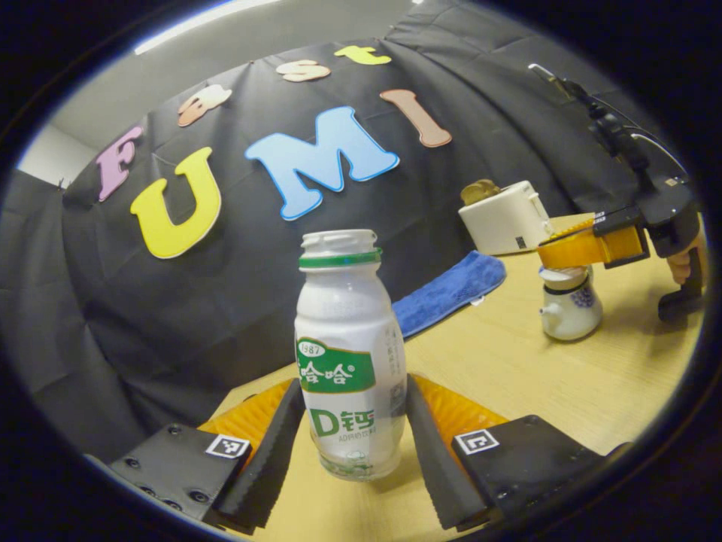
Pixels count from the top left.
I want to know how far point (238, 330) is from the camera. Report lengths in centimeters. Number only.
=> 60.9
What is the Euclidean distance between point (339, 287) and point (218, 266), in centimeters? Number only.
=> 63.5
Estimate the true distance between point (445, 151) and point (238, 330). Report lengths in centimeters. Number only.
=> 91.0
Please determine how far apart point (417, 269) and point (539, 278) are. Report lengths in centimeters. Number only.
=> 35.5
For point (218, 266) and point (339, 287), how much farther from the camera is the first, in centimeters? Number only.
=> 49.8
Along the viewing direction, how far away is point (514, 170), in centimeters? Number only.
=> 71.0
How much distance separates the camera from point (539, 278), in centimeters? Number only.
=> 37.1
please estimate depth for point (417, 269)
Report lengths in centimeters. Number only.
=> 67.3
